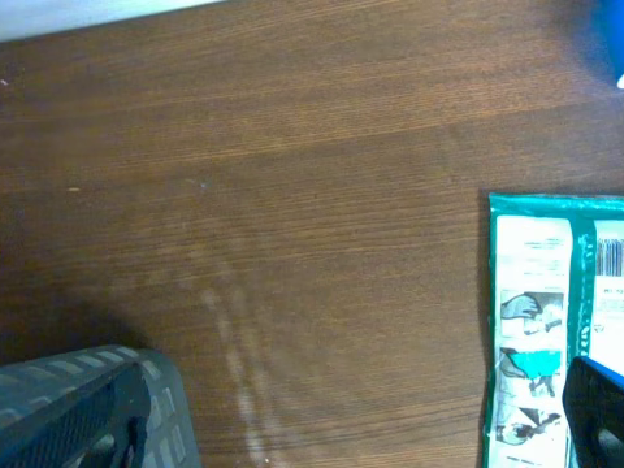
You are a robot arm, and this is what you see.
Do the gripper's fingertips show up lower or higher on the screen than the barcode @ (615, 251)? lower
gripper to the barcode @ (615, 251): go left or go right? right
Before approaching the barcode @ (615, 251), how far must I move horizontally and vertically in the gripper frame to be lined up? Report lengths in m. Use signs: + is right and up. (0.211, -0.092)
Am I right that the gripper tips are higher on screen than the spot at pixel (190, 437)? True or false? true
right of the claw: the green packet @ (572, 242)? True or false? true
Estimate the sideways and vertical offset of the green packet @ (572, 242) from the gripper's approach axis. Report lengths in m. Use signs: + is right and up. (0.176, -0.086)
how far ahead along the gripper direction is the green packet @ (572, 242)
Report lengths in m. 0.238
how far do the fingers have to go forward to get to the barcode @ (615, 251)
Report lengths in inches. 9.2
